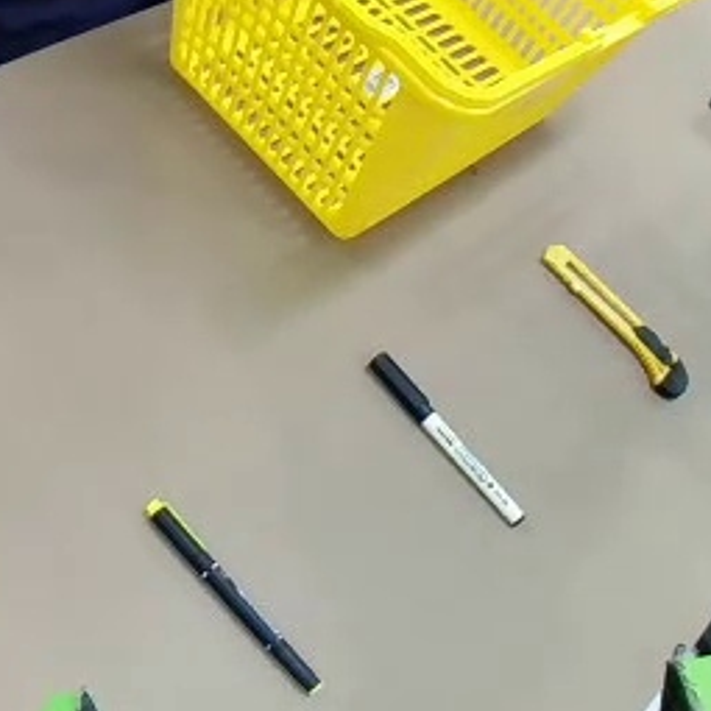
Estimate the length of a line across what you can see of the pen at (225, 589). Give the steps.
Actual size ≈ 13.3 cm
Edge pixels: (149, 502), (312, 689)
Apparent size = √((312 - 149)² + (689 - 502)²) = 248 px
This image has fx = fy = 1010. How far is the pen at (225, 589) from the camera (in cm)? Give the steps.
Distance = focal length × actual size / apparent size = 1010 × 13.3 / 248 = 54.2 cm
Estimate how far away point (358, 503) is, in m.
0.589
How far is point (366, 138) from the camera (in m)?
0.571
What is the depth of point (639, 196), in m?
0.812
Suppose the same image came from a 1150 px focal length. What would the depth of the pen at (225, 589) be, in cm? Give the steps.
Distance = focal length × actual size / apparent size = 1150 × 13.3 / 248 = 61.7 cm
